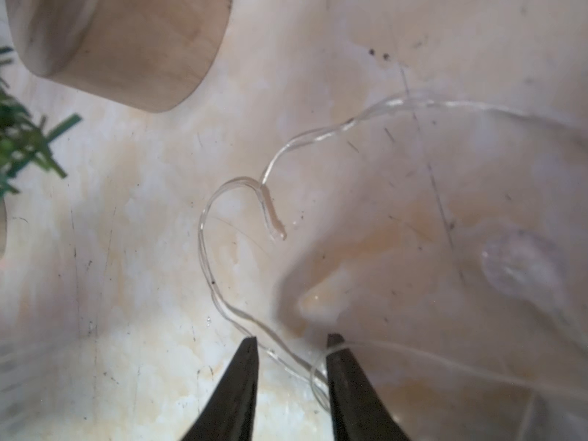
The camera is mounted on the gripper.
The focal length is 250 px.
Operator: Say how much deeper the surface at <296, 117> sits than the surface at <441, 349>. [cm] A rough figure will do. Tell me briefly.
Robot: The range offset of the surface at <296, 117> beyond the surface at <441, 349> is 2 cm.
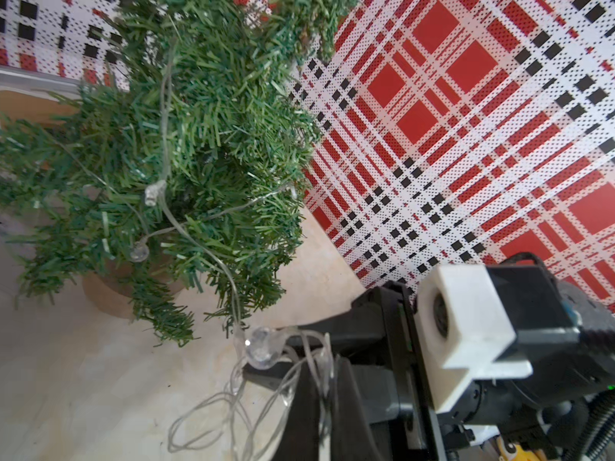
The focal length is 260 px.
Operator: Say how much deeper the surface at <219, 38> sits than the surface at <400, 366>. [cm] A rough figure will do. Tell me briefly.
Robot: The range offset of the surface at <219, 38> beyond the surface at <400, 366> is 3 cm.
